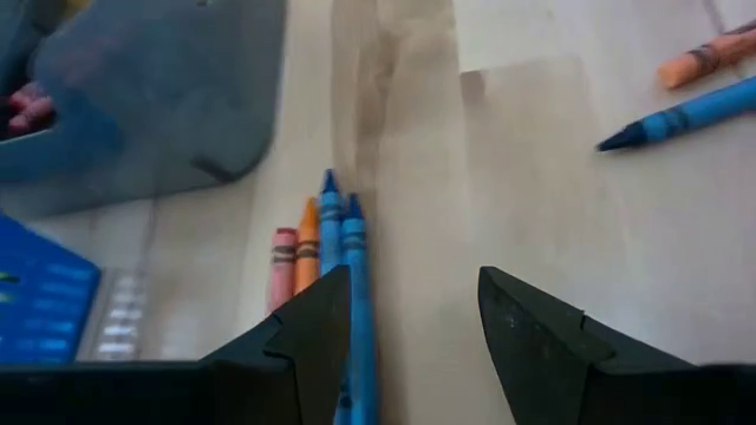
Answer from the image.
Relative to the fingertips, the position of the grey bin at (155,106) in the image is higher.
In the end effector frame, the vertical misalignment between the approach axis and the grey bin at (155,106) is 1.8 in up.
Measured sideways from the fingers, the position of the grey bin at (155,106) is 3.2 in left.
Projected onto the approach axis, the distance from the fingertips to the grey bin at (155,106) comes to 1.1 in.
